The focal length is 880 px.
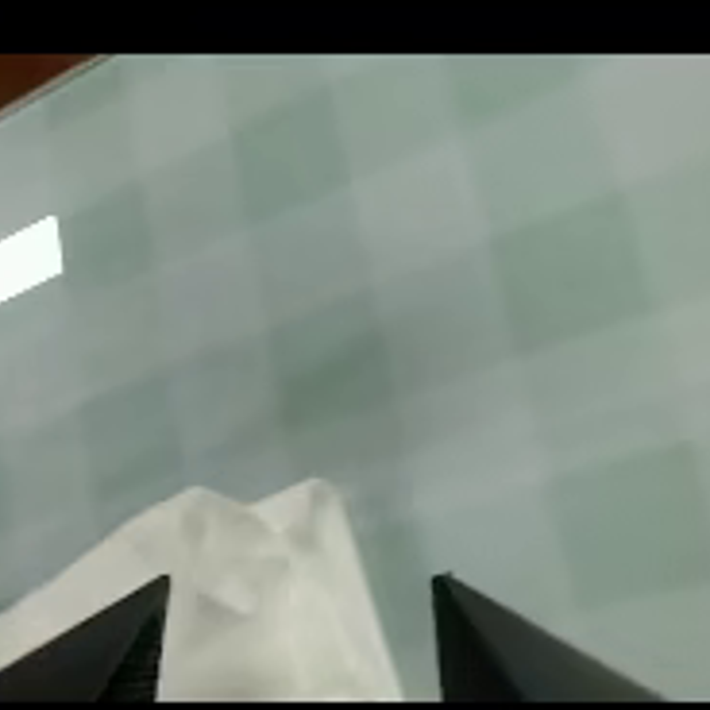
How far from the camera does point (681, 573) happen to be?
0.797 ft

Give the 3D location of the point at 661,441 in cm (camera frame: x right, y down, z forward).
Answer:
(8.5, 2.4, 25.2)

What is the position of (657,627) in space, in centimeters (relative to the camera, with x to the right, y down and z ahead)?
(8.2, 7.4, 24.2)

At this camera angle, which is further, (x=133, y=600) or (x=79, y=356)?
(x=79, y=356)

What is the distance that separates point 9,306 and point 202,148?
106 millimetres

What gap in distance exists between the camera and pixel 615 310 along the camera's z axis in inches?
10.43

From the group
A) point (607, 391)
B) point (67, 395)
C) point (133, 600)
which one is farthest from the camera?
point (67, 395)

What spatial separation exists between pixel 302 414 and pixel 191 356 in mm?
53

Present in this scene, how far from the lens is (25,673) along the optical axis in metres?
0.13

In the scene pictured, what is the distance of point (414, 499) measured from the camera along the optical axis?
27.6cm

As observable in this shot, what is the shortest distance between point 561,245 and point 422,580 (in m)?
0.11

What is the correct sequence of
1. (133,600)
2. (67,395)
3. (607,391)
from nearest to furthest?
(133,600) → (607,391) → (67,395)

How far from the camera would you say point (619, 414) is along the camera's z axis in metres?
0.26

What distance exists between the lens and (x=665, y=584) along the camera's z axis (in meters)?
0.24

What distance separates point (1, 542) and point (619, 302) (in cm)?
24.2

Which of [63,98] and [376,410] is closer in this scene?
[376,410]

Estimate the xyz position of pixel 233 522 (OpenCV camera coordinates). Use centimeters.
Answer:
(-4.2, 5.8, 29.9)

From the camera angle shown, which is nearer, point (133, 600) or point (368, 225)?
point (133, 600)

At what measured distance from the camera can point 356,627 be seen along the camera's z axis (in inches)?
10.81

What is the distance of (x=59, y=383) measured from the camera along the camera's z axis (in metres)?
0.34

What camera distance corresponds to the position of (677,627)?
24.0 centimetres

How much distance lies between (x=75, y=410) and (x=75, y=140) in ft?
0.39

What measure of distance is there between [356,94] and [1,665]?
0.25m
